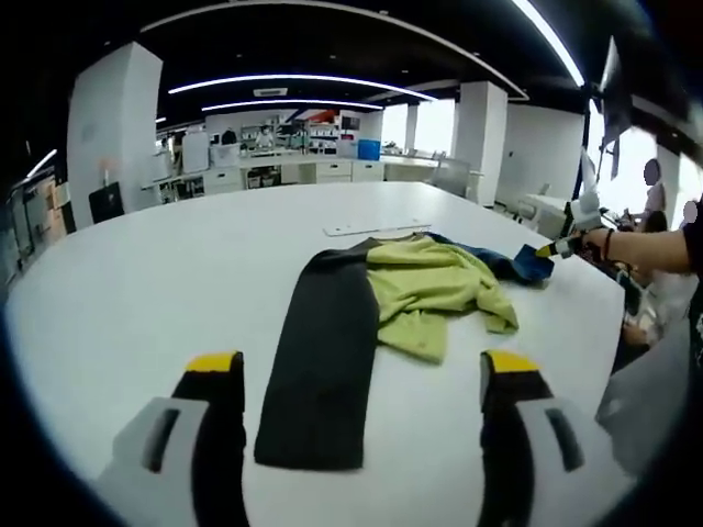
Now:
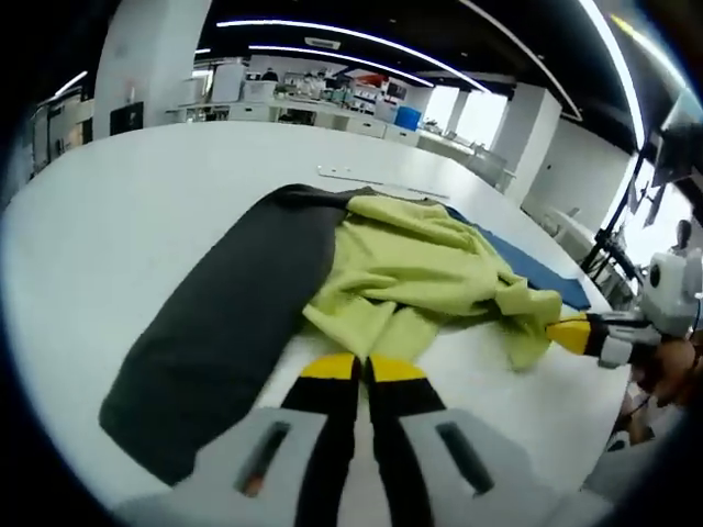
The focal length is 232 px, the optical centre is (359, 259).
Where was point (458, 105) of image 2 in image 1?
[410, 120]
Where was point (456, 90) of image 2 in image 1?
[405, 106]
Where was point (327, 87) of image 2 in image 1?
[284, 134]
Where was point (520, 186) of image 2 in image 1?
[488, 181]
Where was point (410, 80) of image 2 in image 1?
[360, 108]
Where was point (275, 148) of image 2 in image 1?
[277, 217]
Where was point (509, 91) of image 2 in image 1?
[454, 94]
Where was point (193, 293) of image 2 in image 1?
[294, 347]
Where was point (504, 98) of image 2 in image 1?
[452, 101]
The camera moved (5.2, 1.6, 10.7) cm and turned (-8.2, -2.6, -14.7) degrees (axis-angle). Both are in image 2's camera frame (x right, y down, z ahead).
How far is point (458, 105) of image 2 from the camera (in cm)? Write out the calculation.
In image 1: (410, 120)
Lens distortion: too large to triangulate
Depth by eye ≈ 451.9 cm
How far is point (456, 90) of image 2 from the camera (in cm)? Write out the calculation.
In image 1: (405, 106)
Lens distortion: too large to triangulate
Depth by eye ≈ 439.1 cm
